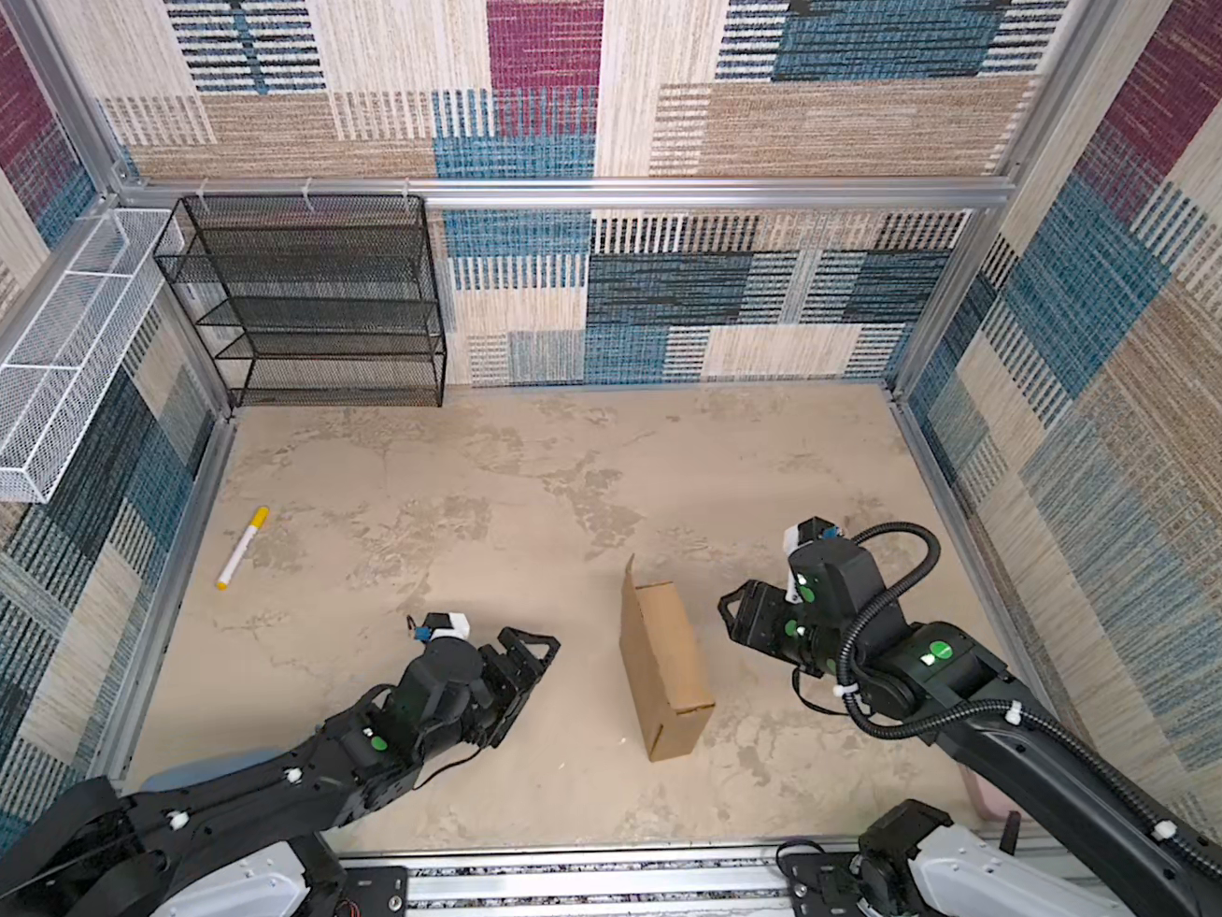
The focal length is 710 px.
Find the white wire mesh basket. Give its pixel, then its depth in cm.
(22, 434), 71.8 cm
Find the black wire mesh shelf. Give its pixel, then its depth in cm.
(303, 299), 112.6 cm
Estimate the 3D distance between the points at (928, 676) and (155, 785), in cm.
80.2
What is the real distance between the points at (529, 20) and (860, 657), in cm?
76.2
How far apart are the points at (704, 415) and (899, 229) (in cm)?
40.1
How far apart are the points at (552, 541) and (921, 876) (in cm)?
57.6
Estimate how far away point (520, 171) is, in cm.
97.3
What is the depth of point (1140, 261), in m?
0.78
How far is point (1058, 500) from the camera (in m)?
0.92
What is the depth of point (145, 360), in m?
1.04
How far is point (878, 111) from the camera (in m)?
0.92
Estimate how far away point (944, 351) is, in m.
1.17
